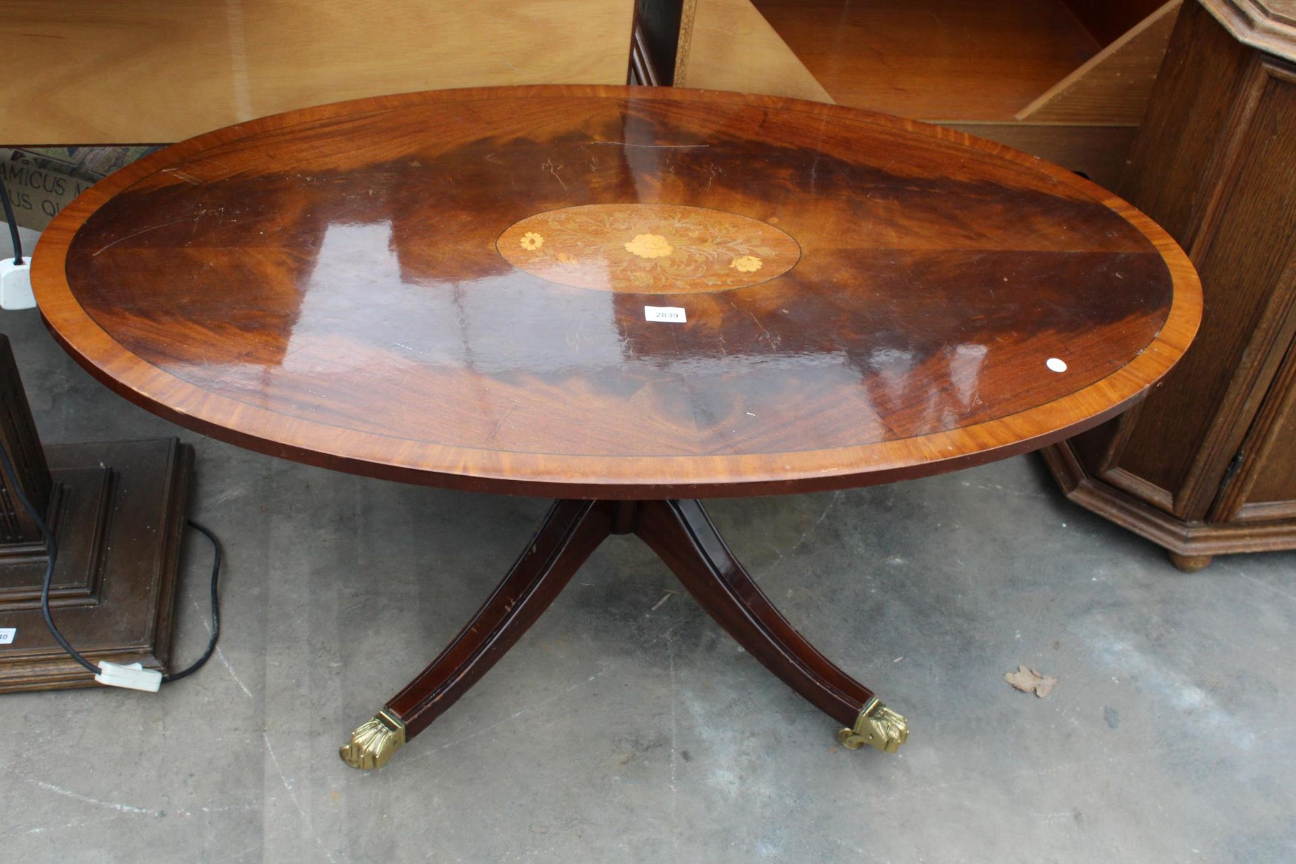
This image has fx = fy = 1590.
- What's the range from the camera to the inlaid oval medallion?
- 1.66 m.
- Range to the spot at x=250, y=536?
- 2.09 m.
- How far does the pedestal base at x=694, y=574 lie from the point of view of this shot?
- 1.82 m.
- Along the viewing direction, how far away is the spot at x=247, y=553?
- 2.06 m.
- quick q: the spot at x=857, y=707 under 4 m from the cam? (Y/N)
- Y.
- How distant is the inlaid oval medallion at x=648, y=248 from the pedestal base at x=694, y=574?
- 0.40 m.
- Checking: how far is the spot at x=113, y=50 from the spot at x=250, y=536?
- 0.63 m.
